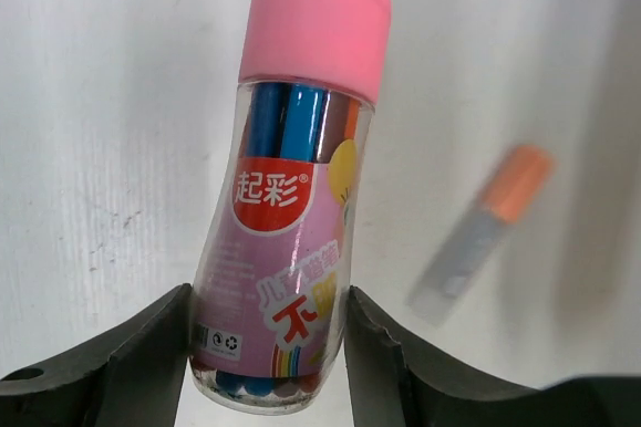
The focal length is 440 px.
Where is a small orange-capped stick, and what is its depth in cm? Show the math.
Pixel: (481, 231)
Edge pixels: (418, 315), (540, 148)
Apparent size = sqrt((540 - 418)^2 + (315 - 148)^2) = 207 px
Actual size: about 12.7 cm
Distance from the camera = focal length * actual size / apparent size = 440 * 12.7 / 207 = 27.0 cm
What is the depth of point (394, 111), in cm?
25.2
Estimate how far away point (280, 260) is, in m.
0.12
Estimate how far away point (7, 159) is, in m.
0.23
